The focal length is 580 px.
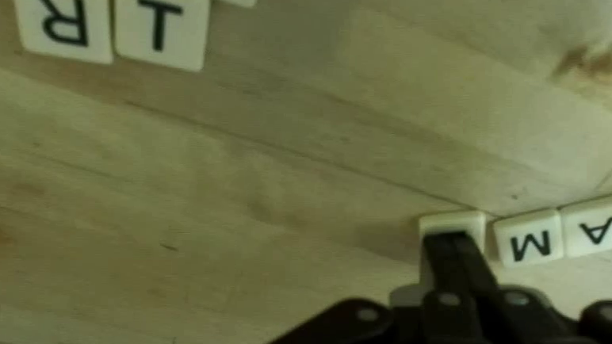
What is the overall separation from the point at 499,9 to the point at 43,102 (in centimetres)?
10.8

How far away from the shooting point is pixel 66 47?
13.0 cm

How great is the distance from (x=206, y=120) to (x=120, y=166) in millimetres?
29

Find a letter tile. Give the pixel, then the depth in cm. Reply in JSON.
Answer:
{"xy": [450, 219], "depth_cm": 16.4}

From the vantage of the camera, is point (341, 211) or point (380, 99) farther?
point (341, 211)

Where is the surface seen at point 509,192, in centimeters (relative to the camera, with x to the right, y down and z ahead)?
(5.6, 0.6, 15.8)

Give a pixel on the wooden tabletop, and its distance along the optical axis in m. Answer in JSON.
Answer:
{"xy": [265, 169], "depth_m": 0.156}

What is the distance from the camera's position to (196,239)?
174 millimetres

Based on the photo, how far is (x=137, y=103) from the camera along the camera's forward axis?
0.474 feet

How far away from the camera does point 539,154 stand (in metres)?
0.15

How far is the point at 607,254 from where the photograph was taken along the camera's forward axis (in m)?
0.17

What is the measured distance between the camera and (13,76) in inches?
5.58

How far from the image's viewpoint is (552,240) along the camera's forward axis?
0.16 meters

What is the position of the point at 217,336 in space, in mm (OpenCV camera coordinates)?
(-31, 59, 206)

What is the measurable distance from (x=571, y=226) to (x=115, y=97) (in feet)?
0.41

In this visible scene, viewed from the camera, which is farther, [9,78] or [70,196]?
[70,196]

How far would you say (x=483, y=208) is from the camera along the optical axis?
0.16 m

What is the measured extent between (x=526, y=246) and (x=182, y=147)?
0.10 meters
